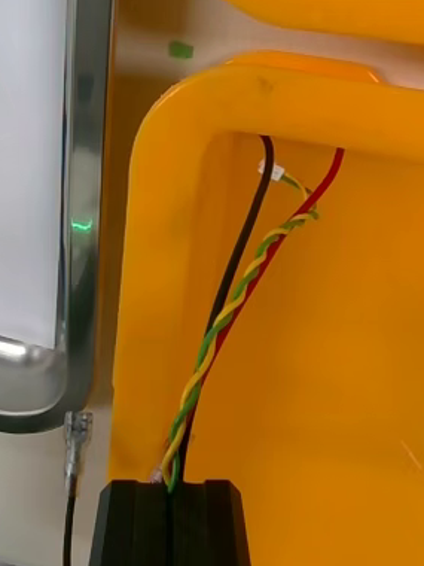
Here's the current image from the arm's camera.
How far does the camera sit from the spot at pixel (347,0)? [inches] Digits only. 4.4
In this picture, how far from the camera is the spot at pixel (339,453)? [inches] Digits only. 10.0
What depth would a depth sensor at the camera report for the spot at pixel (289,160)? [inches] Digits only. 7.7
What's farther from the viewpoint: the spot at pixel (375,539) or the spot at pixel (15,246)? spot at pixel (375,539)
If you stretched a string from the spot at pixel (339,453) straight to the spot at pixel (405,245), how long would it be? [inches] Digits only. 3.8
How much distance separates the camera from the spot at pixel (405,245)? [inches] Digits only. 8.0
